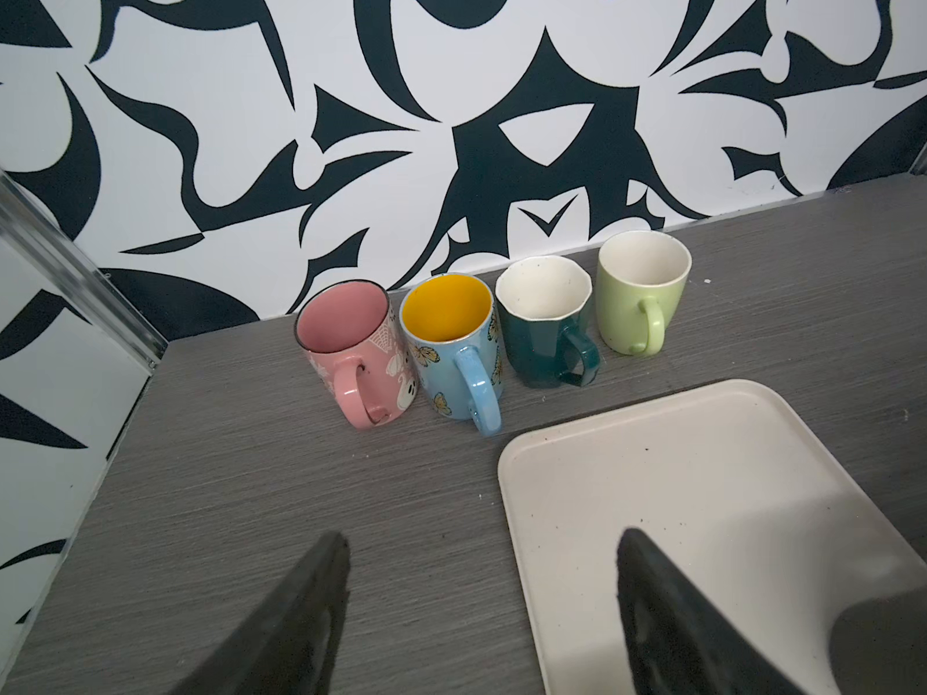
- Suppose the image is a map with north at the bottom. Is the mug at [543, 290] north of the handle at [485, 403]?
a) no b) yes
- a) no
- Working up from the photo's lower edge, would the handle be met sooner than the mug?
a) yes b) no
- a) yes
